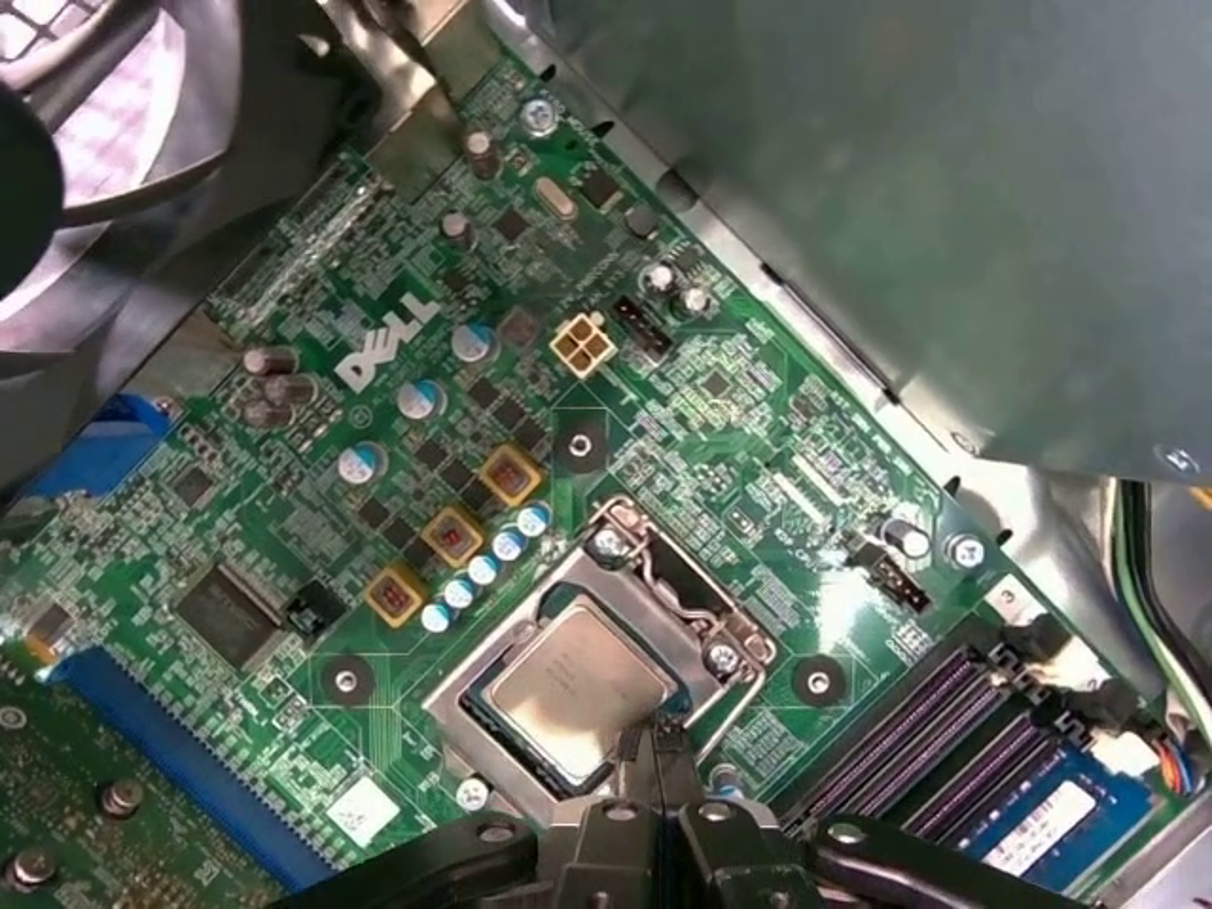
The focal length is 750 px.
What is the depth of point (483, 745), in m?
0.166
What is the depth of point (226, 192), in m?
0.107
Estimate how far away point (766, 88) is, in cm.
10.8
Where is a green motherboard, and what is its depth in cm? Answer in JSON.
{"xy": [688, 408], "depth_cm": 16.6}
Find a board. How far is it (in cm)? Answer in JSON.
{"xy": [161, 856], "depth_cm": 14.4}
